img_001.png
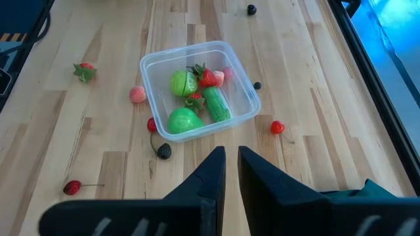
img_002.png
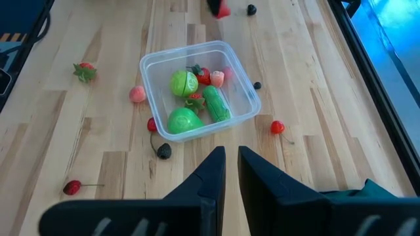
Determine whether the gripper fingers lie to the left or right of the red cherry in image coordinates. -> Left
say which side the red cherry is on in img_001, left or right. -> Right
